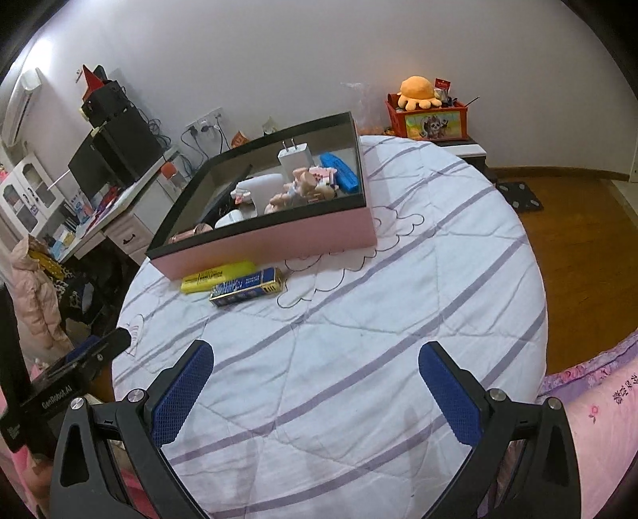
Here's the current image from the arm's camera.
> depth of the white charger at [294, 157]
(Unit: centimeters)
Maybe 29.3 centimeters.
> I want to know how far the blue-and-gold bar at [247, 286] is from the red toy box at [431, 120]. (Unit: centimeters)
It comes to 99.5 centimeters.
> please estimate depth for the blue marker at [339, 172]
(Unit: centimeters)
The camera is 28.9 centimeters from the blue marker at [339, 172].
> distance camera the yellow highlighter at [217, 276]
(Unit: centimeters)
It's roughly 25.6 centimeters from the lens.
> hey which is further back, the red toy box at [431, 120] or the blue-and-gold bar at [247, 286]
I think the red toy box.
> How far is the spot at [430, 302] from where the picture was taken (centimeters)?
It's roughly 17.1 centimeters from the lens.
